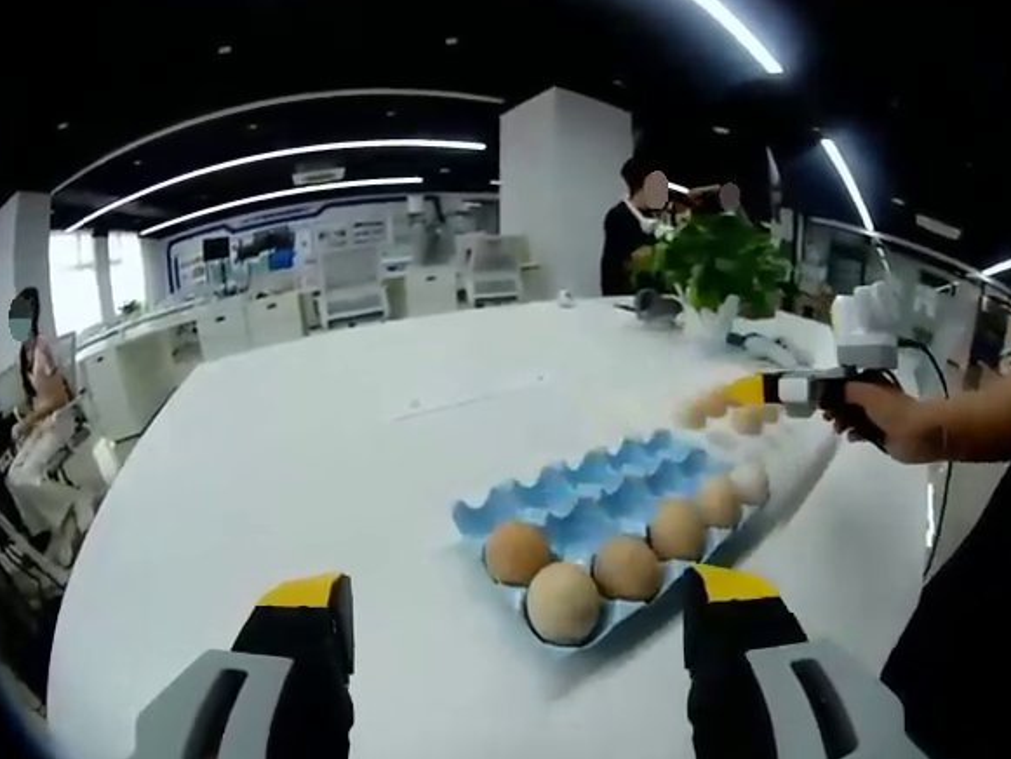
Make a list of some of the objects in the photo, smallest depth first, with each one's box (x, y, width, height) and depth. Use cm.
1. brown egg: [526, 562, 76, 84], 16.9 cm
2. brown egg: [593, 536, 68, 65], 18.9 cm
3. brown egg: [484, 521, 68, 64], 20.5 cm
4. brown egg: [649, 498, 57, 63], 21.1 cm
5. brown egg: [696, 475, 45, 52], 23.0 cm
6. blue egg carton: [452, 430, 281, 221], 27.6 cm
7. brown egg: [731, 406, 33, 29], 35.3 cm
8. brown egg: [675, 402, 31, 28], 36.5 cm
9. brown egg: [696, 388, 35, 30], 38.8 cm
10. green potted plant: [632, 212, 160, 133], 65.9 cm
11. white office chair: [318, 245, 72, 84], 221.1 cm
12. white office chair: [465, 235, 59, 73], 276.5 cm
13. black computer monitor: [202, 237, 28, 24], 361.7 cm

